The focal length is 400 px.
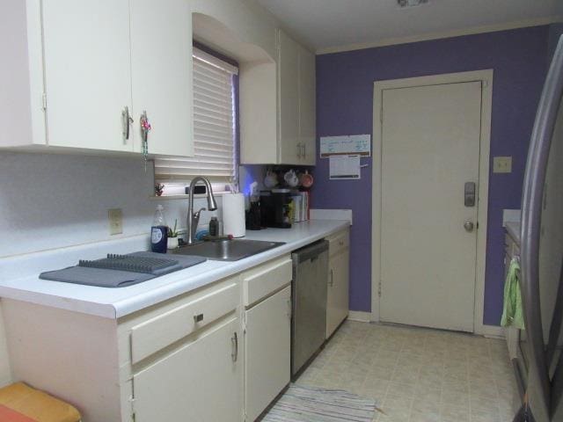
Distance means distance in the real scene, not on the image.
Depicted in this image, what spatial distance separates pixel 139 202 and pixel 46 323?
79 centimetres

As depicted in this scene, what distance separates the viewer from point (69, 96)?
1272mm

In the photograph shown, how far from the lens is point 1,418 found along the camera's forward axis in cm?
116

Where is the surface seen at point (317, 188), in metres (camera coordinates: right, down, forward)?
(0.32, -0.20, 3.56)

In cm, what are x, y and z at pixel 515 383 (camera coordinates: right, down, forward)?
(139, 102, 236)

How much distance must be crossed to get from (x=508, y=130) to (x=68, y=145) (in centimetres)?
291

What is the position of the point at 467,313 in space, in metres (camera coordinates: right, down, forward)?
(1.46, 0.81, 3.14)

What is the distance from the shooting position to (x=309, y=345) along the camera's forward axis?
250 centimetres

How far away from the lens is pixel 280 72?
280cm

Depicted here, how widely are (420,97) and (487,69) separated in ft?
1.63

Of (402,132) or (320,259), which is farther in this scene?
(402,132)

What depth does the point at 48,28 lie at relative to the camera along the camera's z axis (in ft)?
3.93

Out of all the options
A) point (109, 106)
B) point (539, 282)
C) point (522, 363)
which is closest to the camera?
point (539, 282)

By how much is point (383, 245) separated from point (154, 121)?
2.31m

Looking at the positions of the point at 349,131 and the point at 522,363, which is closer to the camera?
the point at 522,363

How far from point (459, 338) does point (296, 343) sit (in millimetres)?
1527

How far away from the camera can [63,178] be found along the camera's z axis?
161 cm

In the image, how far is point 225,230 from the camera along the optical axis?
2473 millimetres

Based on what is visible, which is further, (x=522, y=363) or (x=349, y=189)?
(x=349, y=189)

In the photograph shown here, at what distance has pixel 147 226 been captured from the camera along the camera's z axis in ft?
6.61

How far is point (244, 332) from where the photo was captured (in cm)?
178

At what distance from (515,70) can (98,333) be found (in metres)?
3.13

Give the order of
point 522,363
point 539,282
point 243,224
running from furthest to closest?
point 243,224
point 522,363
point 539,282
